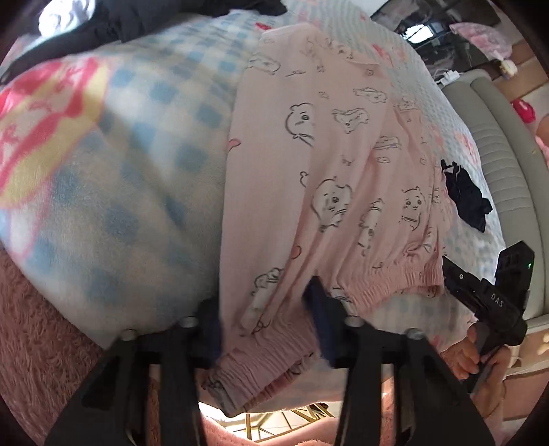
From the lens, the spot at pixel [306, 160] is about 11.7cm away.
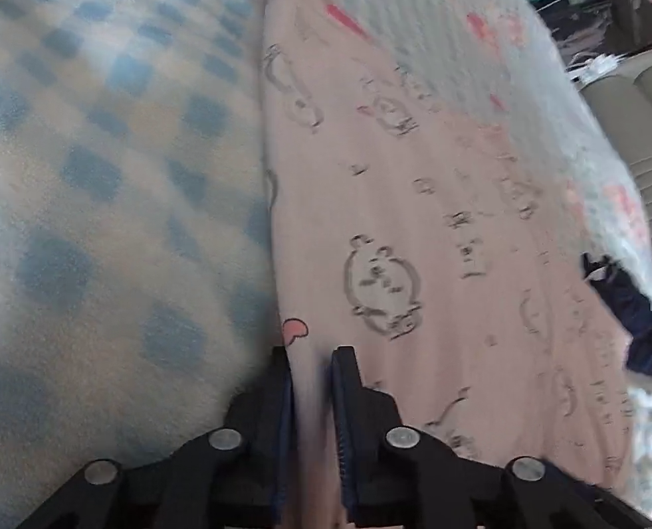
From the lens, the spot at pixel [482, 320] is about 19.1cm away.
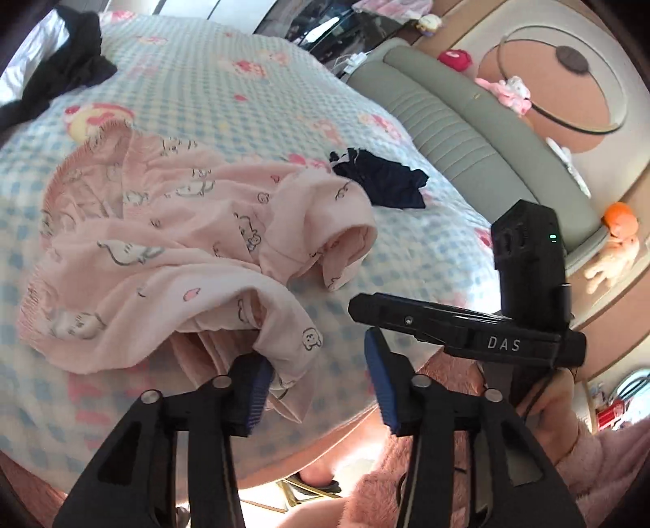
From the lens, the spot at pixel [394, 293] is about 30.4cm away.
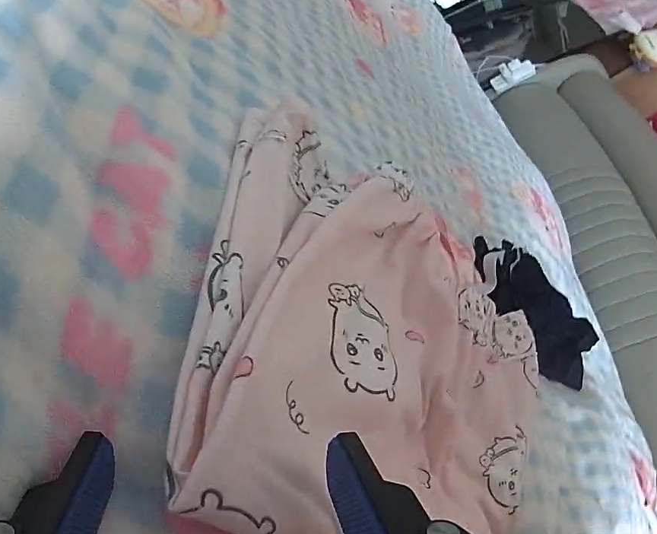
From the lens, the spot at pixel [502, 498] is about 21.5cm away.
